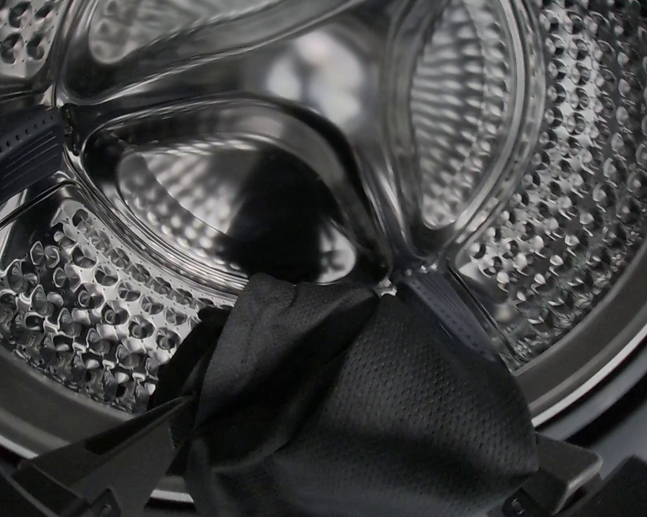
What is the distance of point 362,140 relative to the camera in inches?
7.22

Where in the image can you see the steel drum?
(577, 114)

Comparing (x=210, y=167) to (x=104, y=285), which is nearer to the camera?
(x=104, y=285)

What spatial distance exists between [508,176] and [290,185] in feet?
0.781

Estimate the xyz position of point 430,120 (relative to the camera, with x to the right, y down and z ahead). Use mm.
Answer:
(98, -127, 189)

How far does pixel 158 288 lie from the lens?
0.644 ft

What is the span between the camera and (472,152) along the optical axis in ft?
0.746

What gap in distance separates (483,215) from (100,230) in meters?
0.404

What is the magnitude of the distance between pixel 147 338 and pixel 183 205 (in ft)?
0.444

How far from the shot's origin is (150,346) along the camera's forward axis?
6.23 inches

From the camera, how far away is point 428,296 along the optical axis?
9.24 inches

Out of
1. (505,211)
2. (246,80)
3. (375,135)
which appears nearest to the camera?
(246,80)

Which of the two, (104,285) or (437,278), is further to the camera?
(437,278)

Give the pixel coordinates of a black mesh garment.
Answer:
(414, 401)

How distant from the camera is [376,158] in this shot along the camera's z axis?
194 millimetres

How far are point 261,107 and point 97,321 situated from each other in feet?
0.695

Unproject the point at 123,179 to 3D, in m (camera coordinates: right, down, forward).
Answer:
(-0.194, -0.083, 0.179)

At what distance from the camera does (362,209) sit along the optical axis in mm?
226

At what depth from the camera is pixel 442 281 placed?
26.0 cm
